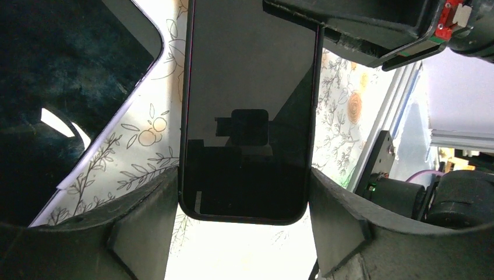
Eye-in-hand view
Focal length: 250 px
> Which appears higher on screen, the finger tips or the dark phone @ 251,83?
the dark phone @ 251,83
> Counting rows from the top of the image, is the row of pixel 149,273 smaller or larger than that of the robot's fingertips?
larger
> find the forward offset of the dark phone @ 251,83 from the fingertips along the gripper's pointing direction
3.0 cm
